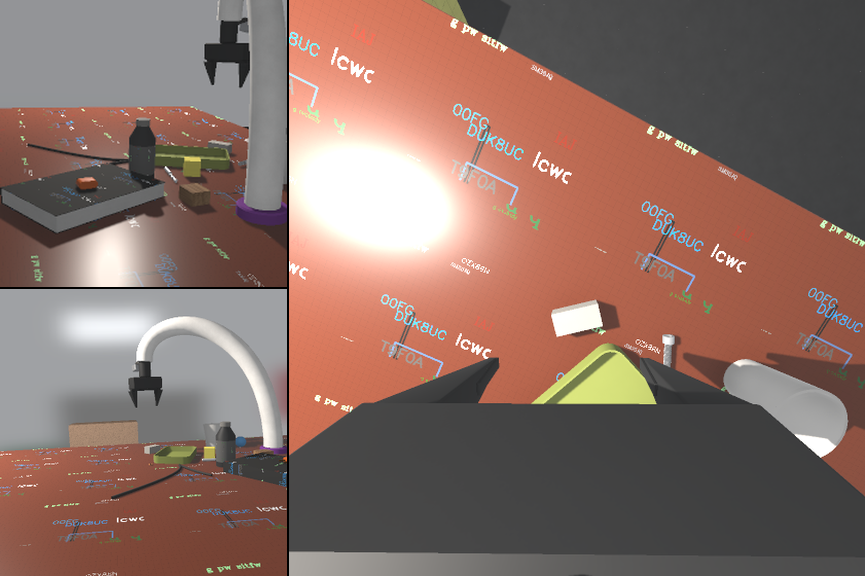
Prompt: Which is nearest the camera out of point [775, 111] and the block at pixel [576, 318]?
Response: block at pixel [576, 318]

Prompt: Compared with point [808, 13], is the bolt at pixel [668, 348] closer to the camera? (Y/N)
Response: Y.

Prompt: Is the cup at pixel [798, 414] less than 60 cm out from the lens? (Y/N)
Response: Y.

